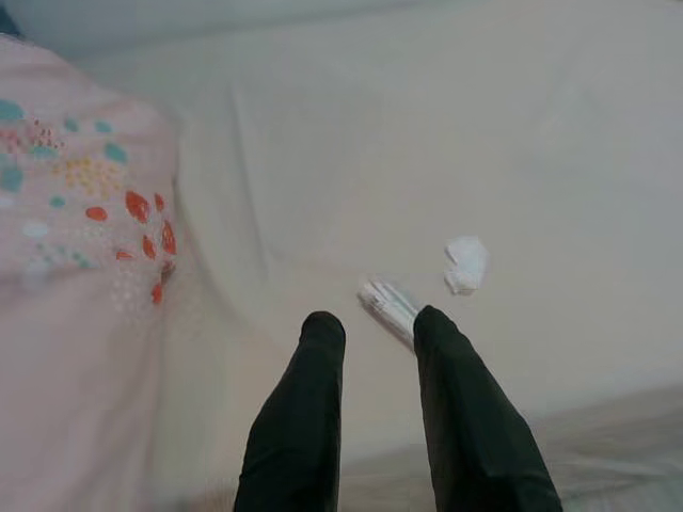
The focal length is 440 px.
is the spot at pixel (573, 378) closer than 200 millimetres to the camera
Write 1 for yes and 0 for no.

0

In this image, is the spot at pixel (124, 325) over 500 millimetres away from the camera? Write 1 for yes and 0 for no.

0

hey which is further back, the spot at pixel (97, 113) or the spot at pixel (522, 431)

the spot at pixel (97, 113)

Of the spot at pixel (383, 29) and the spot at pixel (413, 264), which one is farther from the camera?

the spot at pixel (383, 29)

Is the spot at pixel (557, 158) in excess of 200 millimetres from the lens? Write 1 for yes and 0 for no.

1

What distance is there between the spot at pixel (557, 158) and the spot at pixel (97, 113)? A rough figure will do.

around 543 millimetres

